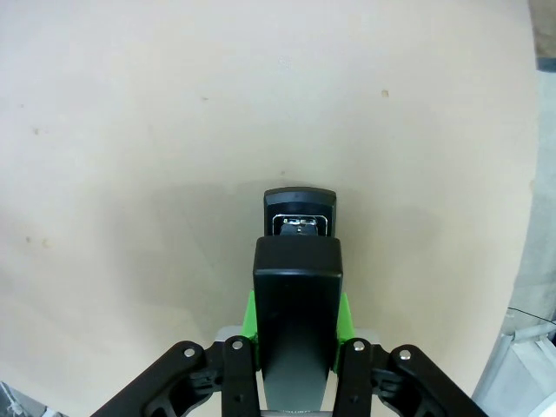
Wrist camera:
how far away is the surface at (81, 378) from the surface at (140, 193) About 0.204 m
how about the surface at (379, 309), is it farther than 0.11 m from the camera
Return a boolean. True
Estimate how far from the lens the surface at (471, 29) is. About 0.122 m
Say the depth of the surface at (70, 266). About 0.184 m
